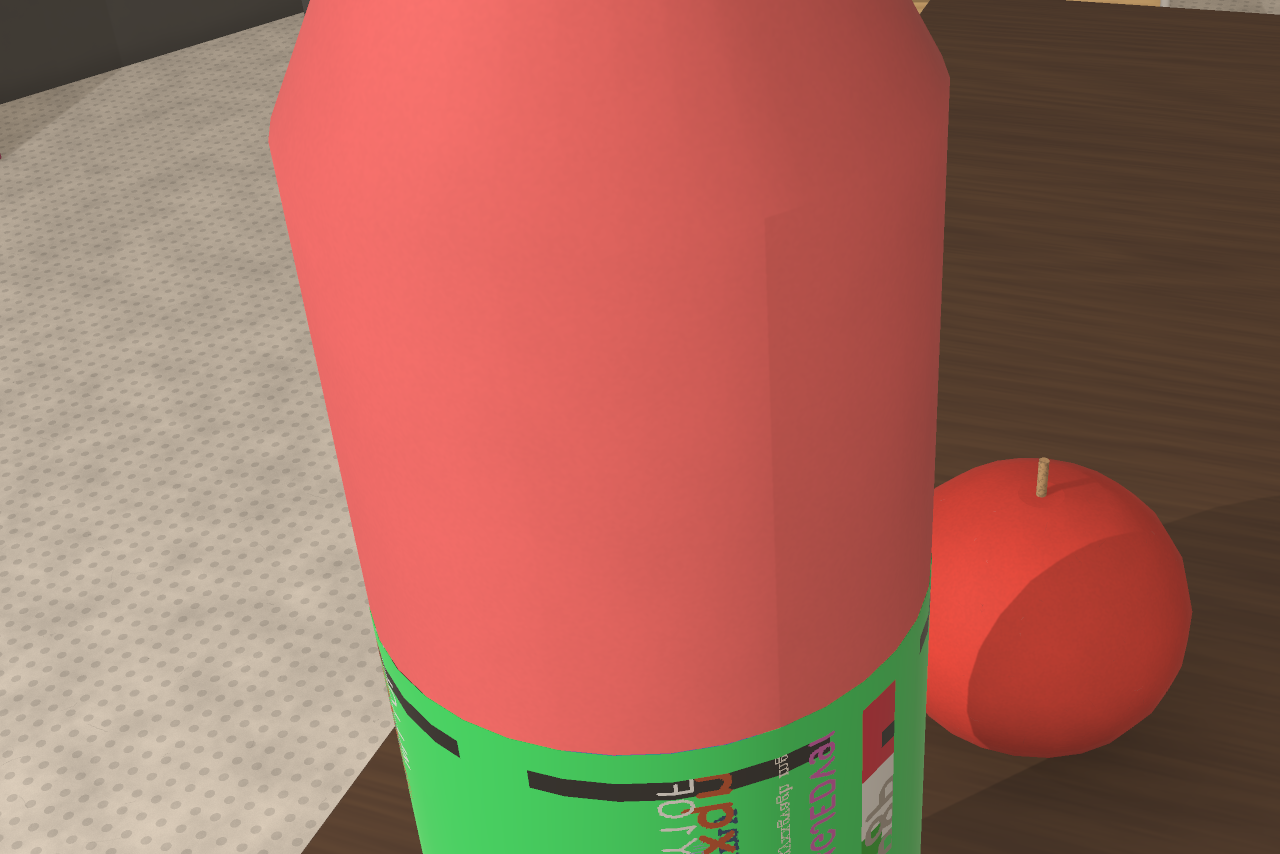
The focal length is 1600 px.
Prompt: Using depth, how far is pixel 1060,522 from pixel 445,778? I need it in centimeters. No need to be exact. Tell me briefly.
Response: About 20 cm, straight-line.

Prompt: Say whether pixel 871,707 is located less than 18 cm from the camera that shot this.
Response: No.

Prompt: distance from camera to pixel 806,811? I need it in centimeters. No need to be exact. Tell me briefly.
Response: Pixel 806,811 sits about 23 cm away.

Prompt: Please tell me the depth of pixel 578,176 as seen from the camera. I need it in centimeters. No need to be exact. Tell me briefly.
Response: Estimated at 17 cm.

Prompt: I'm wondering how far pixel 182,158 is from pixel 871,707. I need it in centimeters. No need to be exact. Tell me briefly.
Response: That's roughly 233 cm.

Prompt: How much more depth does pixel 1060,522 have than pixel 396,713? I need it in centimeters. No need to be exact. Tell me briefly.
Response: Roughly 14 cm farther from the camera.

